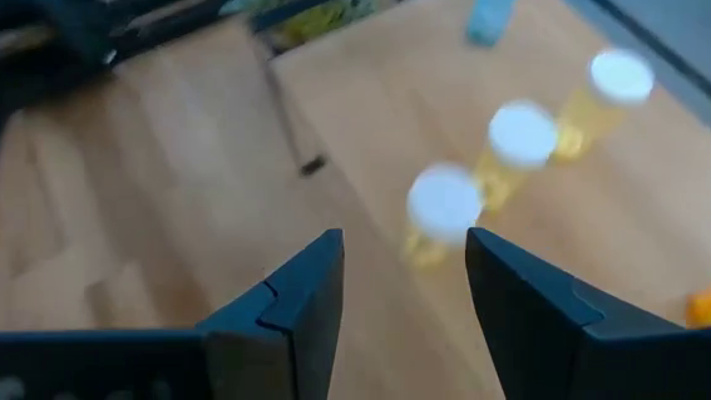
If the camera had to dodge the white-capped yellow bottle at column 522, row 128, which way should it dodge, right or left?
Left.
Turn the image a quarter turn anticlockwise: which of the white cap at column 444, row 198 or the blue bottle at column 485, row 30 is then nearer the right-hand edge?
The white cap.
